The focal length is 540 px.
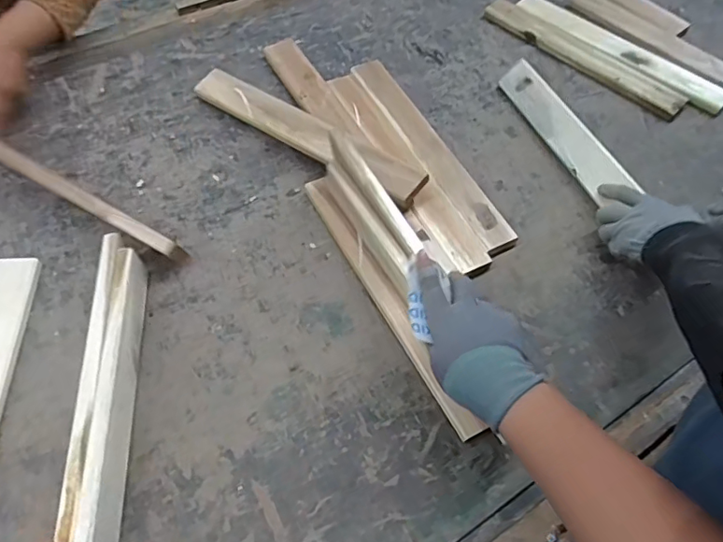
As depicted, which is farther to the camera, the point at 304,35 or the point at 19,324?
the point at 304,35

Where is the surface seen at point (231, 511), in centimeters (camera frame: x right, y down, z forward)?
(-12.0, 22.2, 49.9)

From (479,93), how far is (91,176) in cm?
57.5

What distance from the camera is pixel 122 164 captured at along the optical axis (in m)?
0.72

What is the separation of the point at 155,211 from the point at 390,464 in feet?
1.39

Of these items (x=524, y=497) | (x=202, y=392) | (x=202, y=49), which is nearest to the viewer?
(x=524, y=497)

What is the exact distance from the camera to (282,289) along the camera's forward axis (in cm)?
63.4

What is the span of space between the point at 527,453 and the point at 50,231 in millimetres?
590

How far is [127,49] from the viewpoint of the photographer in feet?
2.75

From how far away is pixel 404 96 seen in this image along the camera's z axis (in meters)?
0.80

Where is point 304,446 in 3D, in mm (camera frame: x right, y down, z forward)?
(-56, 174, 537)

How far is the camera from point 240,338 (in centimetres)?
59.9

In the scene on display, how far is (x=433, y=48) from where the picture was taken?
2.957ft

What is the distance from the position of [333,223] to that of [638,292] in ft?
1.23

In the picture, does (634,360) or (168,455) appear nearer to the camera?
(168,455)

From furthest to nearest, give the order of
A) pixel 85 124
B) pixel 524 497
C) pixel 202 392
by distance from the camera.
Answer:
pixel 85 124, pixel 202 392, pixel 524 497

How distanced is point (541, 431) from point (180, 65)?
73.7cm

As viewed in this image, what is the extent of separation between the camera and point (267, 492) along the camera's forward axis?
510 mm

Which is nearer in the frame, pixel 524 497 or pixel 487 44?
pixel 524 497

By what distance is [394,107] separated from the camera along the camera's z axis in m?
0.79

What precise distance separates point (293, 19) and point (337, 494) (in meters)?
0.75

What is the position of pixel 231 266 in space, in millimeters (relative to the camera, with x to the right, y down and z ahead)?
(-156, -5, 648)

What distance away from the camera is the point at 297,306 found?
624 millimetres
